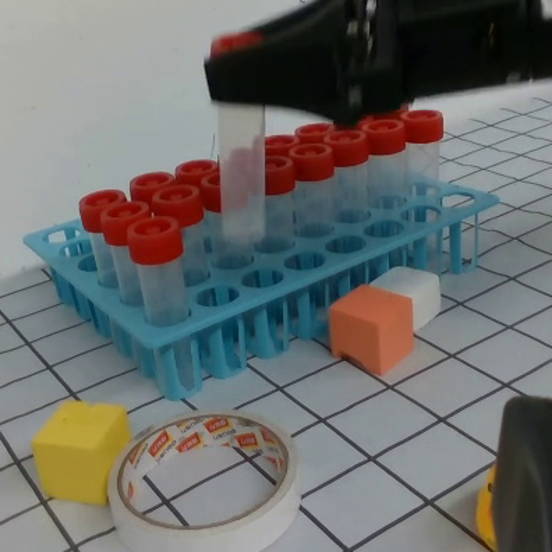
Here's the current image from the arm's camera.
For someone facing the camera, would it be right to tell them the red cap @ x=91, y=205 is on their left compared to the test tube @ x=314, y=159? No
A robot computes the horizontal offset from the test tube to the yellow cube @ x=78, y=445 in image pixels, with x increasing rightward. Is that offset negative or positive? Negative
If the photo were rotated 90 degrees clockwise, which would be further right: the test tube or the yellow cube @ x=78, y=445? The test tube
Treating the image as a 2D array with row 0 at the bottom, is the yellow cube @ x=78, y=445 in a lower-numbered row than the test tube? Yes
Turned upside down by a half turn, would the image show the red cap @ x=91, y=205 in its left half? No
